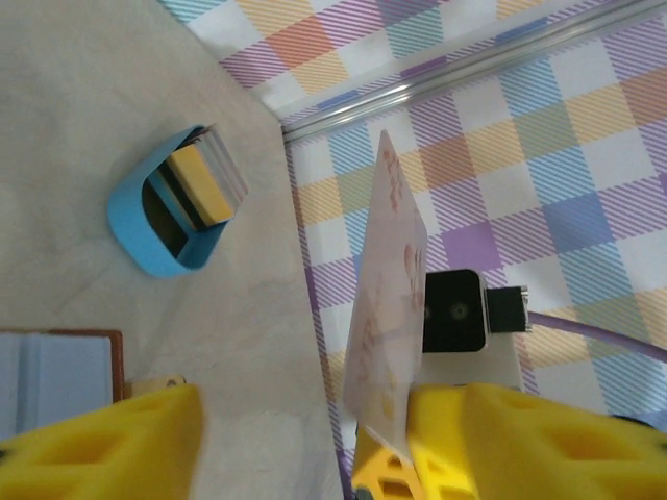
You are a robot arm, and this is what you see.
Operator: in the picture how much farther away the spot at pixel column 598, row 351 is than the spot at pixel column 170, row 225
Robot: 22.6 centimetres.
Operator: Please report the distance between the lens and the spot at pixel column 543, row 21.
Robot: 72.2 centimetres.
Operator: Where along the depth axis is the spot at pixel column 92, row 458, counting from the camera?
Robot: 7.1 centimetres.
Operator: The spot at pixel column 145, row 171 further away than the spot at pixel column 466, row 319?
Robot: Yep.
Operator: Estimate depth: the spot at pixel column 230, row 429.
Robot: 44.2 centimetres.
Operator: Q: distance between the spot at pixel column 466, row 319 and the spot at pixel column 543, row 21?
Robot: 75.4 centimetres.
